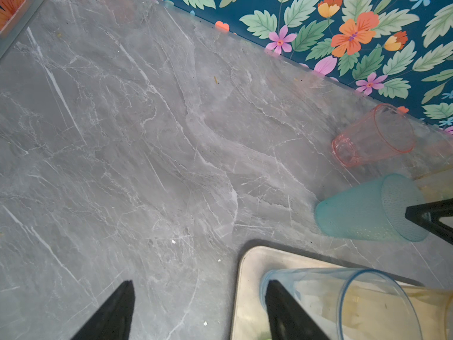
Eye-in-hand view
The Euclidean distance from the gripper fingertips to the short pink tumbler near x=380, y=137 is 36.3 cm.
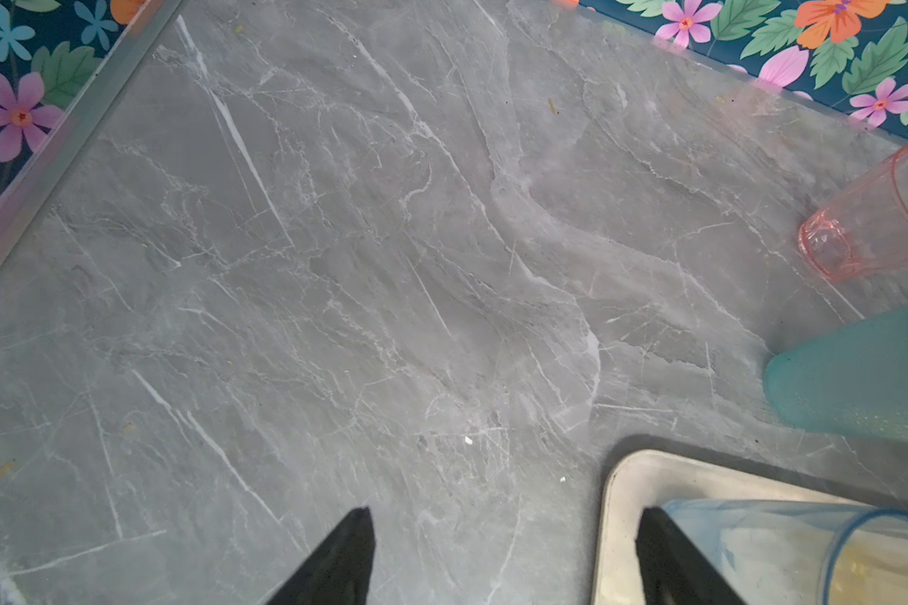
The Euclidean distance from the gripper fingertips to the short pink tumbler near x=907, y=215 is 36.3 cm.
